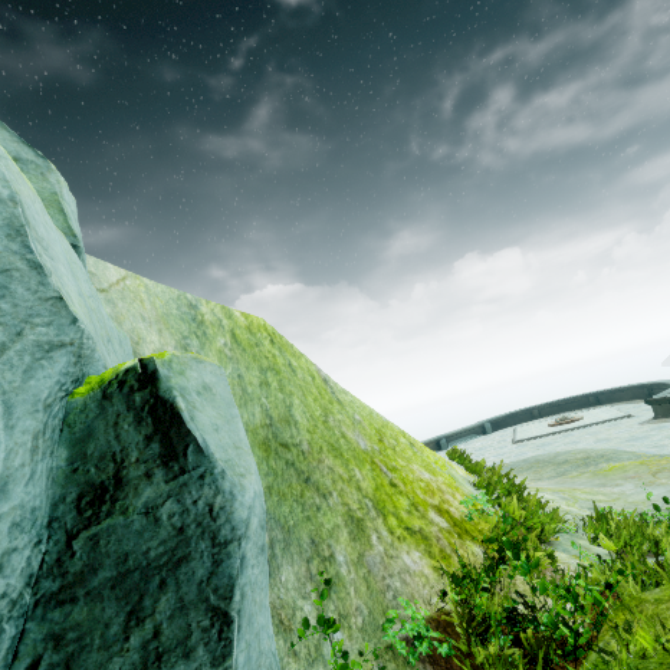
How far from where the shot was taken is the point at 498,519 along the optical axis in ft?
17.8

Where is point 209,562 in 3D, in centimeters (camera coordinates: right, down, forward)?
(-73, 135, 286)

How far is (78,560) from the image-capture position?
9.10ft

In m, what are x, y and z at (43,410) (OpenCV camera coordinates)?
(-1.70, 0.44, 2.92)

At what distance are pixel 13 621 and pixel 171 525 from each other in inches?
32.0

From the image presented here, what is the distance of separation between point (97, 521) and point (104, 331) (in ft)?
6.09

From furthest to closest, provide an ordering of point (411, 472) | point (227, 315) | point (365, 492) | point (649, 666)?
point (227, 315), point (411, 472), point (365, 492), point (649, 666)

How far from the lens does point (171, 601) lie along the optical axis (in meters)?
2.77

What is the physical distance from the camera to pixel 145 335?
5339 mm

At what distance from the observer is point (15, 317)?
114 inches

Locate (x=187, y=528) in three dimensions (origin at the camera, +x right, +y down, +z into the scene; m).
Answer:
(-0.87, 1.16, 2.90)

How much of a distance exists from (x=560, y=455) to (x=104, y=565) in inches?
584

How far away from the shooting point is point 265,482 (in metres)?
4.74

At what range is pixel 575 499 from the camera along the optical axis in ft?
27.6

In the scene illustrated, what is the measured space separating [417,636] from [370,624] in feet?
1.35

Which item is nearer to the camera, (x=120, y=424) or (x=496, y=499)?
(x=120, y=424)

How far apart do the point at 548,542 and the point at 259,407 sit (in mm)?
4018

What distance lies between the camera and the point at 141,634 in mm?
2697

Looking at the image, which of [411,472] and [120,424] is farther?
[411,472]

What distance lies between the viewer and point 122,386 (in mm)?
3179

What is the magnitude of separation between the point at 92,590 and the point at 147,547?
32cm

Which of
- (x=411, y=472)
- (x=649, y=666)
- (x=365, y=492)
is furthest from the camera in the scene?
(x=411, y=472)
